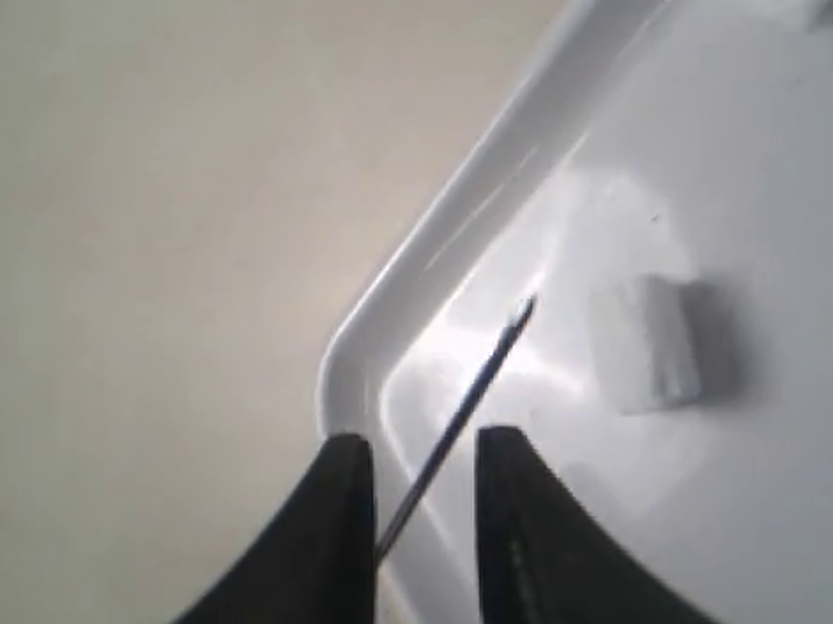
Scanning sideways across the image, starting from which edge, right or left, would the tray seen at [793, 174] turn up later?
a) right
b) left
b
The white block seen at [639, 326] would end up on which side, left or right, if the picture were turned through 180°?
a) left
b) right
a
